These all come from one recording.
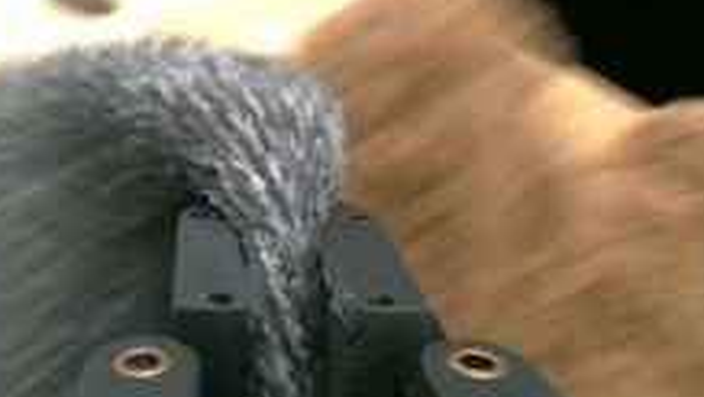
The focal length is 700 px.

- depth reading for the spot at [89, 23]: 42.3 centimetres
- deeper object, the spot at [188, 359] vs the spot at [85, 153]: the spot at [85, 153]
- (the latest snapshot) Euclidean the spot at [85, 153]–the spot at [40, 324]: 2.9 centimetres
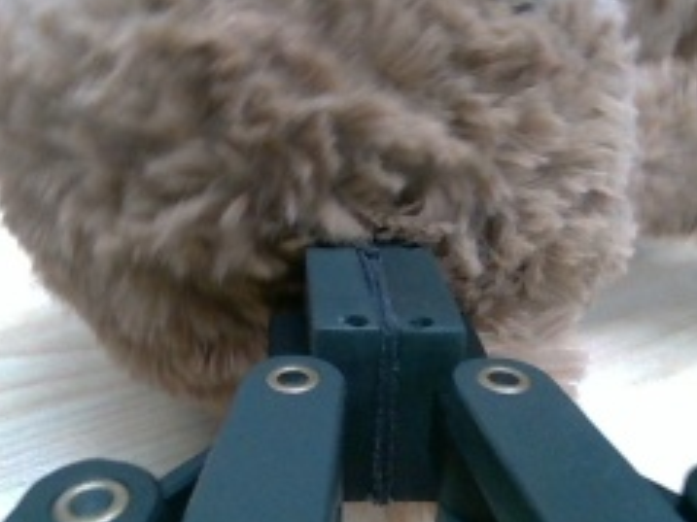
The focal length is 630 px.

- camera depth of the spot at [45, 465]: 15.2 centimetres
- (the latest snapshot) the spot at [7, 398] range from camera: 16.3 centimetres
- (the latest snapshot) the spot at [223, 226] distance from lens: 9.8 centimetres
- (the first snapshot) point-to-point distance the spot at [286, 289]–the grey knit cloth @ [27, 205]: 4.8 centimetres
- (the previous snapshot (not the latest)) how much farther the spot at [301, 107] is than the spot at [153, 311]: 2.5 centimetres
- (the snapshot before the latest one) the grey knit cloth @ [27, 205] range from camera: 11.0 centimetres
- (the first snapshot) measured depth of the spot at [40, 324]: 10.6 centimetres
